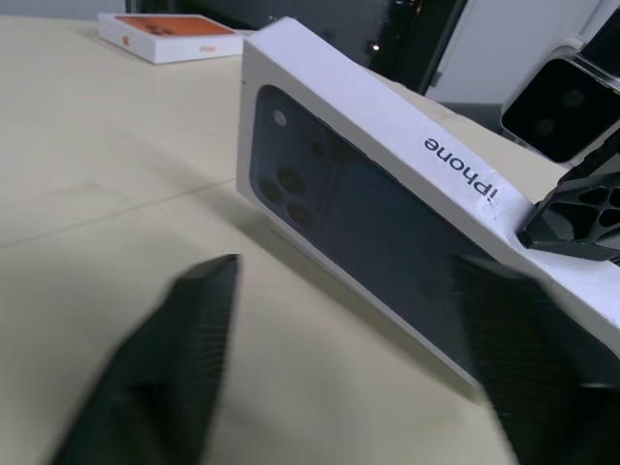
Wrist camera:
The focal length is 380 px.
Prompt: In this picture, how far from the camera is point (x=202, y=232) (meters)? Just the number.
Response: 0.256

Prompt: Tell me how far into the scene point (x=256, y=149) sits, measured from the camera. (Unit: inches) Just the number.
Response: 7.4

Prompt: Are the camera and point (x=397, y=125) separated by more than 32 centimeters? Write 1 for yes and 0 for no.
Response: 0

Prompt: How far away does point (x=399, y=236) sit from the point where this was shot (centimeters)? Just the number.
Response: 16.3

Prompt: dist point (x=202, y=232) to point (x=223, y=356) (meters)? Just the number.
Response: 0.181

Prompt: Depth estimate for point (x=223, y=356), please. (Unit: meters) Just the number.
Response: 0.085

